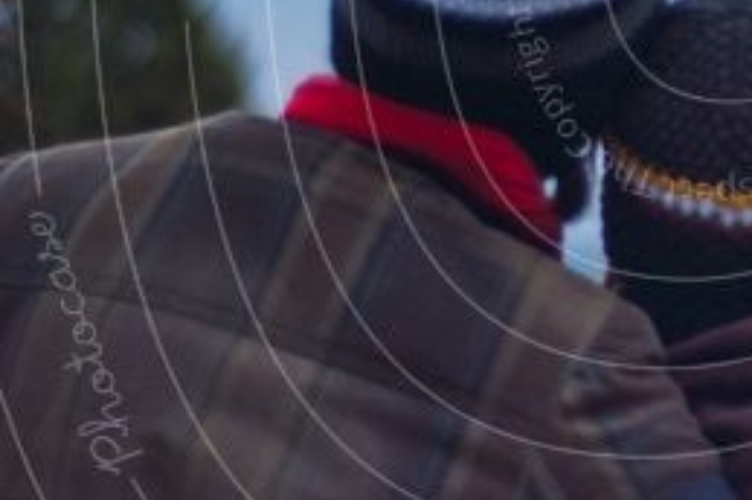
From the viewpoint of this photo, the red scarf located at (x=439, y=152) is 257 centimeters away.
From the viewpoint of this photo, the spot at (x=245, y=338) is 259 centimeters away.
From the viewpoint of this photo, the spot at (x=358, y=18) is 255 centimeters away.
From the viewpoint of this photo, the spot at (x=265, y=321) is 259 centimeters away.
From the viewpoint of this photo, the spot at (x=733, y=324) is 257 centimeters away.
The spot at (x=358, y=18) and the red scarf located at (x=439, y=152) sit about 10 centimeters from each other.
